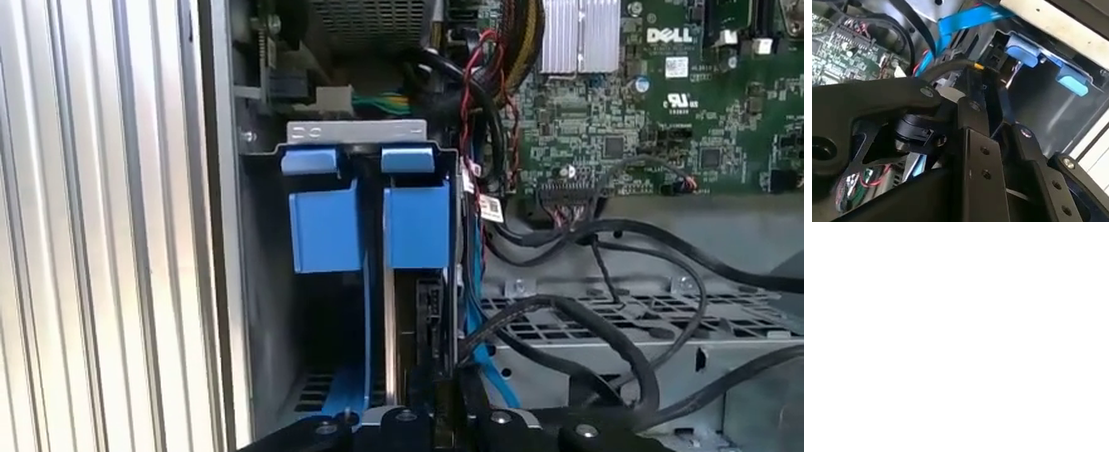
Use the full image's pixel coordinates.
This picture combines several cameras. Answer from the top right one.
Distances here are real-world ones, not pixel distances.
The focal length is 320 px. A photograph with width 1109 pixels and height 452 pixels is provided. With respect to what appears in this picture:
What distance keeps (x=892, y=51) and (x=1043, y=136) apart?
0.17m

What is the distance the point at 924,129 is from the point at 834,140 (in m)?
0.04

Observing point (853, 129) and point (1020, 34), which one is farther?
point (1020, 34)

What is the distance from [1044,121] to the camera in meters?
0.21

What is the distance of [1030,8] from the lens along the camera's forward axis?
12.9cm

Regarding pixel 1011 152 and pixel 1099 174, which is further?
pixel 1099 174

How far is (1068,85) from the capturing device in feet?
0.51

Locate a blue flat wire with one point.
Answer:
[969,21]

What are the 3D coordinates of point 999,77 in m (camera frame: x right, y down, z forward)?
(0.020, -0.018, 0.163)

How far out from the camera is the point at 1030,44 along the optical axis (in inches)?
6.00

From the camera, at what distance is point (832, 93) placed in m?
0.09

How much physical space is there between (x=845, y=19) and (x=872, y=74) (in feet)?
0.19

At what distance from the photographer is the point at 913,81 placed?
11.6 cm

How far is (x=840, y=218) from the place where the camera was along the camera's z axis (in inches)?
2.57

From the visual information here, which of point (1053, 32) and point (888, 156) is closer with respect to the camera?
point (888, 156)

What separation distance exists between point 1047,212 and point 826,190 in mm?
55

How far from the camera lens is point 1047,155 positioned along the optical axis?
19.2cm

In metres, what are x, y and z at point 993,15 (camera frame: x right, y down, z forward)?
(0.015, -0.043, 0.138)
